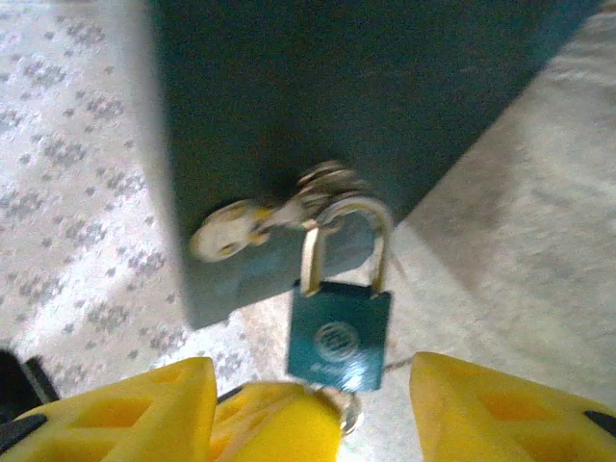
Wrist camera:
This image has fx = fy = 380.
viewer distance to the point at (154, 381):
7.7 cm
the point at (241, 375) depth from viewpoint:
53.6 cm
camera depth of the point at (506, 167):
8.8 cm
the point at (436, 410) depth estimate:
7.7 cm
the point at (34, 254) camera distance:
47.4 cm
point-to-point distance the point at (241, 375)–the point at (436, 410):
50.6 cm
